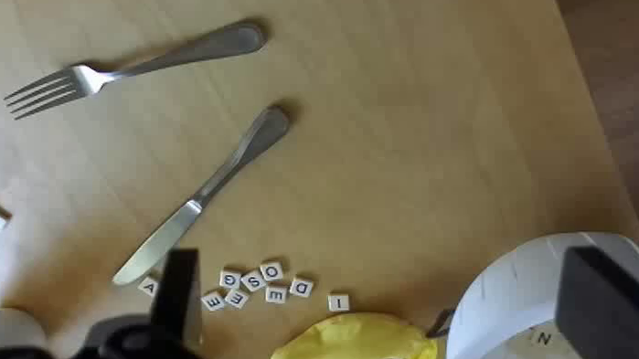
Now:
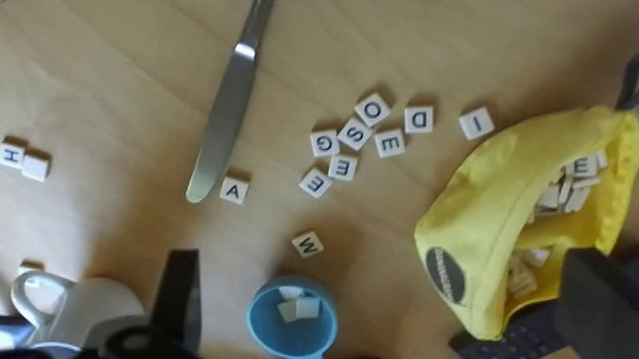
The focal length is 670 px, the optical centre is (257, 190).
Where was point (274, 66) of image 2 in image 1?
[212, 219]
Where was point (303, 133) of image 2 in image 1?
[216, 268]
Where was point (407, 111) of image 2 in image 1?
[294, 280]
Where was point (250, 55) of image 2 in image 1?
[196, 210]
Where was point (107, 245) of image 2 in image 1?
[32, 288]
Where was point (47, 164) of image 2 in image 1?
[6, 221]
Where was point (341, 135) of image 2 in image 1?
[243, 279]
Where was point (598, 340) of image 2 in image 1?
on the gripper
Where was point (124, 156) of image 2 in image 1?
[73, 237]
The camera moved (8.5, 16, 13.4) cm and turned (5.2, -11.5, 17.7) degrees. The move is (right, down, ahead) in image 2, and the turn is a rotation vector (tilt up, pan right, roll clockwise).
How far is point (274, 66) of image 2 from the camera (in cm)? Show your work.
In image 1: (212, 219)
Lens distortion: small
Corrected for the turn = (212, 219) rotated by (-5.2, 11.5, -17.7) degrees = (366, 272)
Disparity in y = 272 - 66 = 206 px
Pixels from centre = 272 - 190 = 82 px
Depth = (focal length * move down - pixels from centre * move ahead) / disparity = (670 * 16 - 82 * 13.4) / 206 = (10720 - 1098.8) / 206 = 9621.2 / 206 = 46.7 cm
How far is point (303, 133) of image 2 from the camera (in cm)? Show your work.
In image 1: (216, 268)
Lens distortion: small
Corrected for the turn = (216, 268) rotated by (-5.2, 11.5, -17.7) degrees = (386, 319)
Disparity in y = 319 - 133 = 186 px
Pixels from centre = 319 - 190 = 129 px
Depth = (focal length * move down - pixels from centre * move ahead) / disparity = (670 * 16 - 129 * 13.4) / 186 = (10720 - 1728.6) / 186 = 8991.4 / 186 = 48.3 cm
